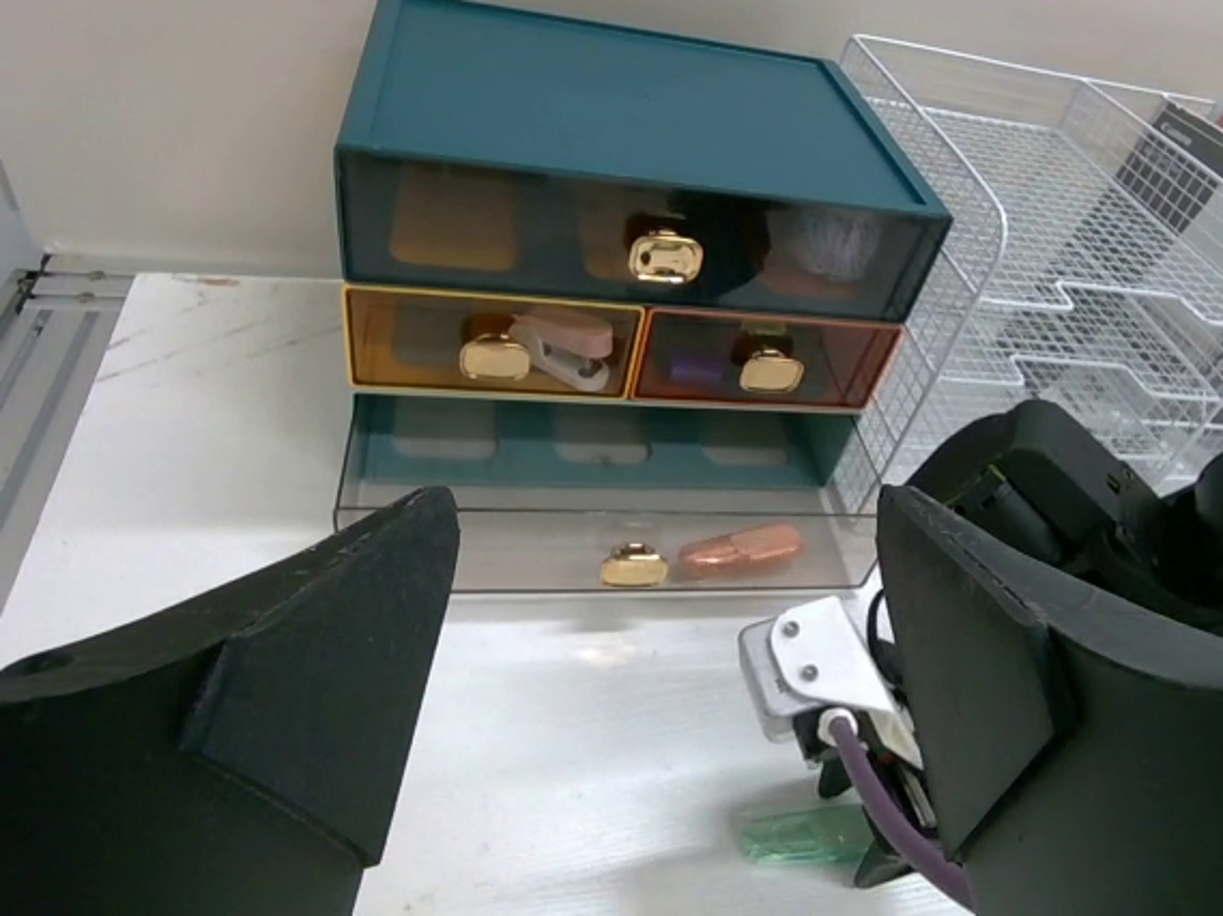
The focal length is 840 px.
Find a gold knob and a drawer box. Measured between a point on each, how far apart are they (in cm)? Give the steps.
Gold knob: at (495, 355), depth ≈ 46.4 cm
Drawer box: at (523, 151), depth ≈ 41.7 cm
Difference across the image ≈ 10.1 cm
Depth difference = 46.4 - 41.7 = 4.7 cm
Distance = sqrt(difference across the image^2 + depth difference^2) = sqrt(10.1^2 + 4.7^2) = 11.1 cm
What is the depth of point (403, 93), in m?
0.439
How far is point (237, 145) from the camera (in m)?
0.645
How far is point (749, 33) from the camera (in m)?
0.660
